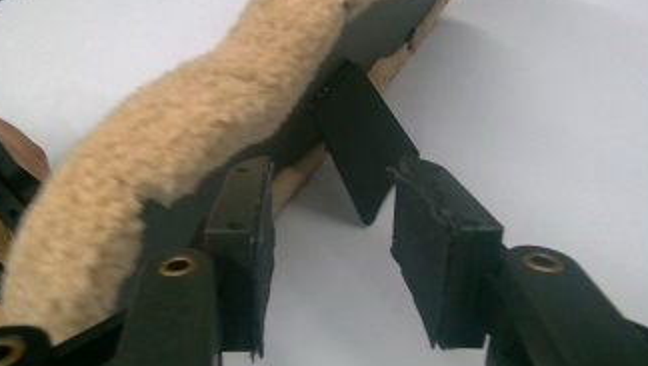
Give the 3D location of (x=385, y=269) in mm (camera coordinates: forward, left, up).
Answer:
(211, -29, -41)

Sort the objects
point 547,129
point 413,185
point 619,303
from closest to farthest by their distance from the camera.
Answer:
1. point 413,185
2. point 619,303
3. point 547,129

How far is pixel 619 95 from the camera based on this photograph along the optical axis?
0.790ft

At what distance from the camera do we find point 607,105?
0.782 feet

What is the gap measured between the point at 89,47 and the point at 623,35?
383 millimetres

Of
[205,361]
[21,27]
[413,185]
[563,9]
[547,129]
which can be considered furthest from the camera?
[21,27]

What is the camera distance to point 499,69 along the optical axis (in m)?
0.26

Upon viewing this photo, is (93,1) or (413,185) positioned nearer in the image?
(413,185)

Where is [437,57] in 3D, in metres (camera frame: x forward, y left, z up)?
(0.277, -0.071, 0.080)

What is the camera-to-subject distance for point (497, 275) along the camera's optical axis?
0.240 feet

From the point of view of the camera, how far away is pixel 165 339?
5.6cm

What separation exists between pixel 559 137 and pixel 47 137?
0.33 meters

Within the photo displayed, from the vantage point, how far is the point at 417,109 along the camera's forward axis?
257mm

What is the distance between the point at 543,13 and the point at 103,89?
1.021 ft

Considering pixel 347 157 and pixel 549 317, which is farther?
pixel 347 157

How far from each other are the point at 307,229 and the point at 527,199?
4.30 inches

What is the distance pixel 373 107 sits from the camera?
0.22 meters

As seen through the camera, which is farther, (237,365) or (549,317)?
(237,365)

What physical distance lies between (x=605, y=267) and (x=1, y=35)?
489 millimetres

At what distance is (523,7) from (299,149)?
184 mm

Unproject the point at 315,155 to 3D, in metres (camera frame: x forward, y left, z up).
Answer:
(0.240, 0.005, 0.016)

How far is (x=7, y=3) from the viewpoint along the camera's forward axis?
1.332 ft

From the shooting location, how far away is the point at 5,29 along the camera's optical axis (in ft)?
1.25
